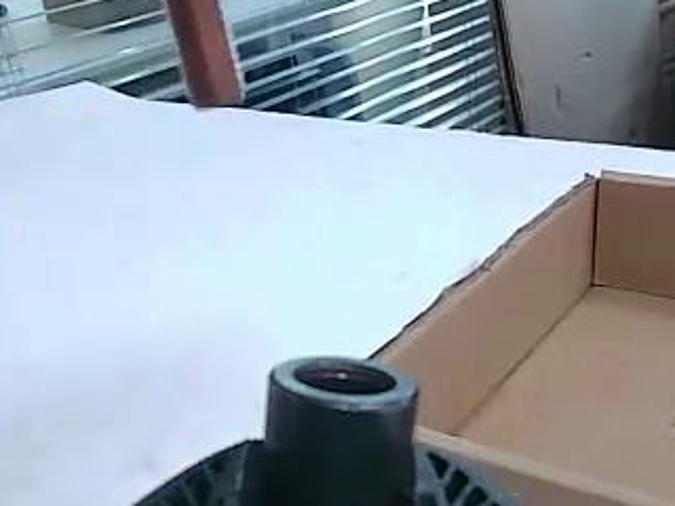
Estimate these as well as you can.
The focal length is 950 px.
[INFO] line length pixel [422, 319] to the sleeve @ [334, 431]: 13.8 cm
[INFO] line length pixel [195, 64] to pixel [100, 458]: 17.4 cm
[INFO] line length pixel [336, 407] to pixel [180, 329]: 25.8 cm
[INFO] line length pixel [669, 24] to pixel [184, 445]: 113.1 cm
[INFO] distance to pixel [195, 64] minus distance to the sleeve @ [334, 431]: 4.0 cm
[INFO] pixel [180, 329] distance to camera: 36.0 cm
[INFO] proximity winner pixel [184, 445] vs pixel [669, 24]: pixel [184, 445]
